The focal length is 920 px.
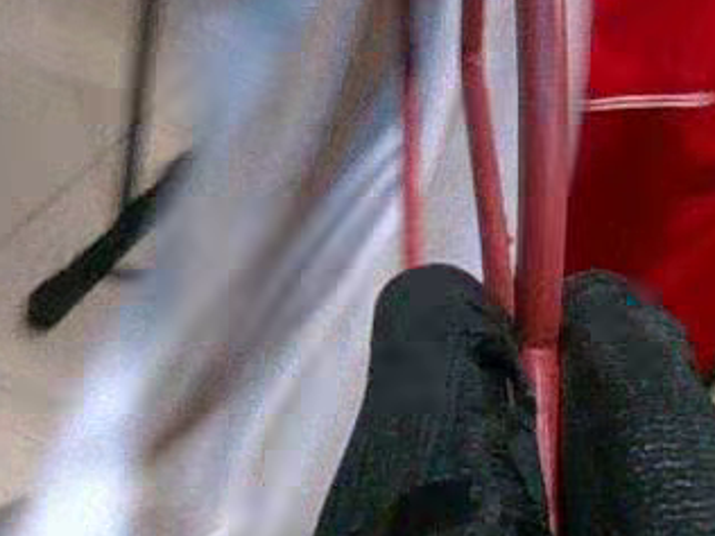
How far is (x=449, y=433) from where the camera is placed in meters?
0.07

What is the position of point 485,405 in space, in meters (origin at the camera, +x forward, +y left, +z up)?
(0.070, -0.010, -0.011)

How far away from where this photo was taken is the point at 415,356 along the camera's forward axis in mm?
78

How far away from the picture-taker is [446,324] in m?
0.08

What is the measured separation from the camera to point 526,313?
0.271 feet

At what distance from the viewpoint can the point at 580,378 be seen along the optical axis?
7.5 cm

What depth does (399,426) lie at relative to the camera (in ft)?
0.23

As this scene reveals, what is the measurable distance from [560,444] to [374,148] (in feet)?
0.54

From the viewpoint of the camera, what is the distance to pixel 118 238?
1.12 m

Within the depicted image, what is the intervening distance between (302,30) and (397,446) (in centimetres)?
16.8

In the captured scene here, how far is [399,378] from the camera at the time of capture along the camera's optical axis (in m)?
0.08

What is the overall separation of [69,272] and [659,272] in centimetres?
65.6

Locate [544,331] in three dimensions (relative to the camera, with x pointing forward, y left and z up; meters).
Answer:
(0.082, -0.017, -0.006)

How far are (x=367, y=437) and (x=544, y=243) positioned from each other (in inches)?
0.99

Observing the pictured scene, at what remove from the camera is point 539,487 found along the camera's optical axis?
6.6 centimetres

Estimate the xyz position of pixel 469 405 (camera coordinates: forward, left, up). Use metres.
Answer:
(0.070, -0.009, -0.011)
